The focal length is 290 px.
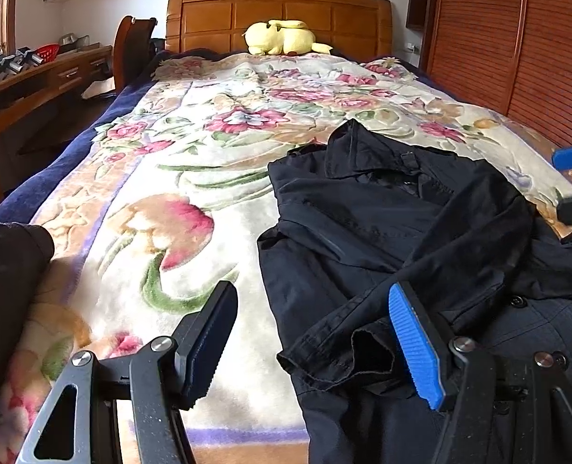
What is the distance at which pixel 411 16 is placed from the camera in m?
1.389

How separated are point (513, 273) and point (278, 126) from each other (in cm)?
53.0

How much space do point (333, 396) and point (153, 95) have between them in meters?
0.993

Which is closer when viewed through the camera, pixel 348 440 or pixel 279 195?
pixel 348 440

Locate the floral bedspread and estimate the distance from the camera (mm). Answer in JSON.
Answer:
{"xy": [168, 199], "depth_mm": 384}

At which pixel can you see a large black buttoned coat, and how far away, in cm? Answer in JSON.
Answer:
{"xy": [396, 237], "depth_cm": 31.3}

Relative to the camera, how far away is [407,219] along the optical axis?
0.333 m

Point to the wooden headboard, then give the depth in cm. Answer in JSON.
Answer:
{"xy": [253, 11], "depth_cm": 131.1}

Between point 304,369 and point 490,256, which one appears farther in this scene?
point 490,256

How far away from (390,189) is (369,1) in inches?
66.45

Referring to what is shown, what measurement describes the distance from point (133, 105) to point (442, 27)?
4.954ft

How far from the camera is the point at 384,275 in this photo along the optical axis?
272mm

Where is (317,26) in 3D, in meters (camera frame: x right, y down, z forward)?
(0.159, -1.190, 1.397)

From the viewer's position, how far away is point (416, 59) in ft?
5.195

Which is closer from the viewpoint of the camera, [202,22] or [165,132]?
[165,132]

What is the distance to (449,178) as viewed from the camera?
43.8cm

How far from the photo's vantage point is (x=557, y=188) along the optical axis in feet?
1.441

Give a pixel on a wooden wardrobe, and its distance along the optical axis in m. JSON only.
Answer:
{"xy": [534, 38], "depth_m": 0.590}

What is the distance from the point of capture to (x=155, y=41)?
51.66 inches

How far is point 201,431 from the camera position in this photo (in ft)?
0.518

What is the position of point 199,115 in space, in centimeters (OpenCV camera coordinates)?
(-22.8, -29.7, 69.6)
